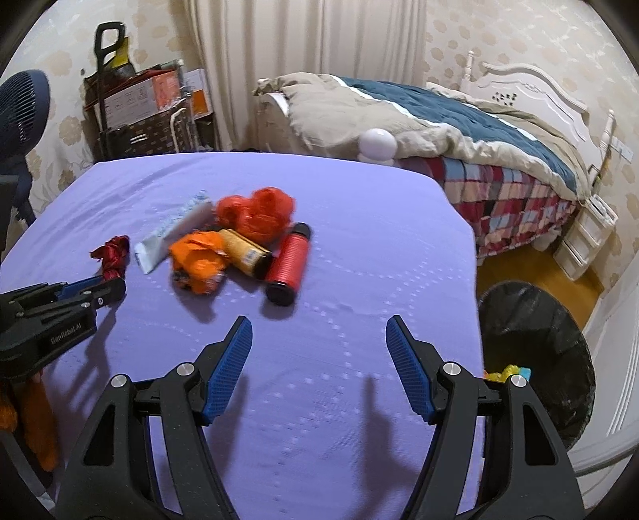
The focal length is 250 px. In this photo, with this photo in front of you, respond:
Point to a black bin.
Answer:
[535,351]

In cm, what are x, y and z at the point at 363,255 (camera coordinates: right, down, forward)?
(3.6, -0.3, 20.1)

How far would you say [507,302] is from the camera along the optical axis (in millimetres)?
277

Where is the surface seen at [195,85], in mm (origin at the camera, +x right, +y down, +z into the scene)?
(-811, -1128, 1161)

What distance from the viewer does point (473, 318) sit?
0.513 ft

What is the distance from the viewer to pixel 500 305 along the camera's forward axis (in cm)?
27.7

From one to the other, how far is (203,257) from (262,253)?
4.1cm

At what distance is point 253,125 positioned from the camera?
1.70m

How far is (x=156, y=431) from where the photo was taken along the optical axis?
0.09 metres

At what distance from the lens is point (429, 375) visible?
0.07 metres

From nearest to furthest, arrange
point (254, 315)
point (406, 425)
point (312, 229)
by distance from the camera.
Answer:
1. point (406, 425)
2. point (254, 315)
3. point (312, 229)

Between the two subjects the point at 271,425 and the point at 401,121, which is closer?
the point at 271,425

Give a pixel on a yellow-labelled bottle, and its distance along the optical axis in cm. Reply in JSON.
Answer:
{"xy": [243, 249], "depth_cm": 17.2}

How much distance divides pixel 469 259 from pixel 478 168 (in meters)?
0.43

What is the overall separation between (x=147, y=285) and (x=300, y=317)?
0.14 meters

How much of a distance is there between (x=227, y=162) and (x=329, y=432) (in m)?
0.37

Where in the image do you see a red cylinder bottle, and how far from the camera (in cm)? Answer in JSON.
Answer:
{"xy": [288, 260], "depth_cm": 16.7}

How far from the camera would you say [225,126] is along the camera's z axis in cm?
160.1

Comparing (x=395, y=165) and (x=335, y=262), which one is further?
(x=395, y=165)

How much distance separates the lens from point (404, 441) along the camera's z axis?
100 millimetres
